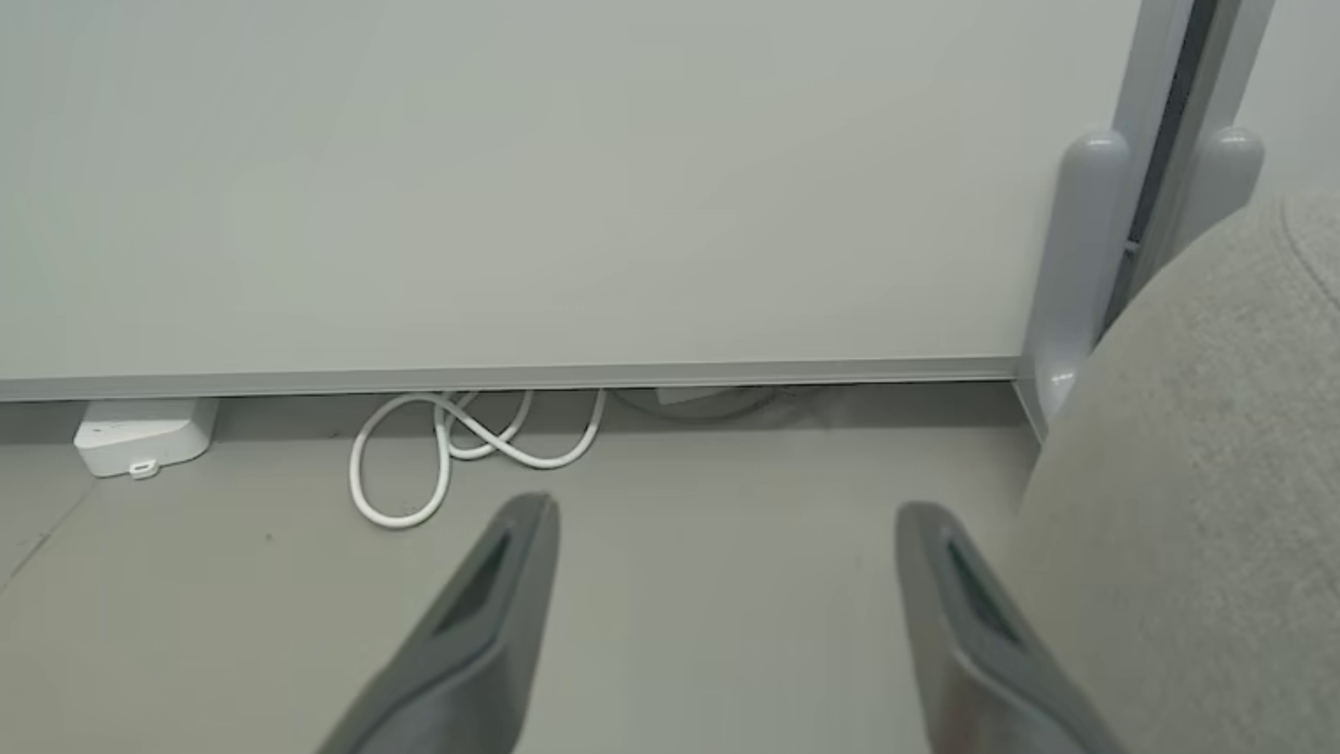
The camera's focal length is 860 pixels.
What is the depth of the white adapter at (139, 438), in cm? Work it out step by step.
Actual size ≈ 10.3 cm
Edge pixels: (74, 438), (211, 438)
Size in the image = 211 - 74 = 137 px
Depth = focal length · actual size / size in the image = 860 · 10.3 / 137 = 64.7 cm
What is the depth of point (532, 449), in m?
0.69
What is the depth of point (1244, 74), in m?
0.48
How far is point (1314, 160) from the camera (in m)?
0.52
